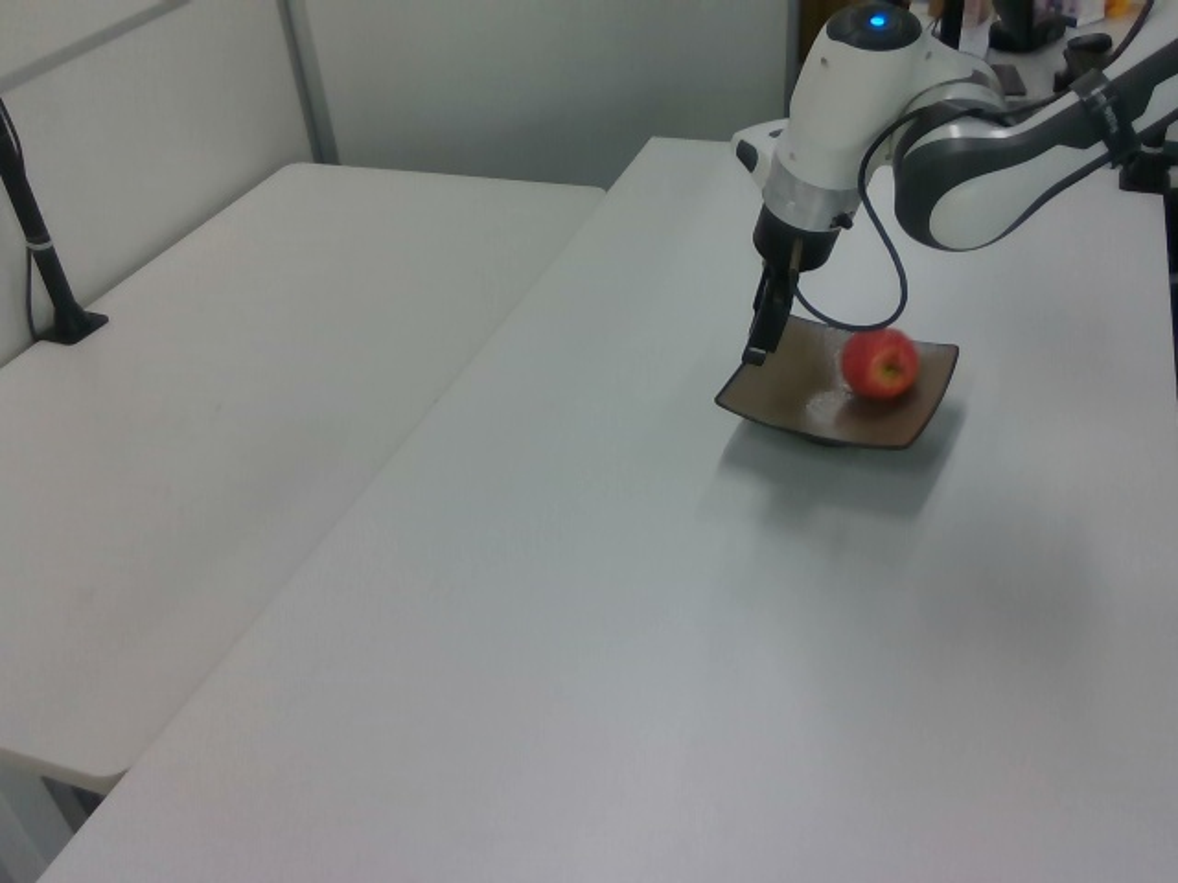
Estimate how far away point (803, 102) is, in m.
0.906
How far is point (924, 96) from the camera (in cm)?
89.6
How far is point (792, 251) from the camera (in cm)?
100.8
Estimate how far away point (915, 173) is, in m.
0.858
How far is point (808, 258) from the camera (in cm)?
101.5
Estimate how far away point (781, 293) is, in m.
1.030
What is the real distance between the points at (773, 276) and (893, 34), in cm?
24.7
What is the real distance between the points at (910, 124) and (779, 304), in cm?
19.8
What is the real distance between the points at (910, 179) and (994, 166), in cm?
6.3
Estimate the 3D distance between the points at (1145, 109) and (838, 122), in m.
0.220
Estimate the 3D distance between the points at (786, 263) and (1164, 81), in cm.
33.5
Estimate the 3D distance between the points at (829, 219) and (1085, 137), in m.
0.219
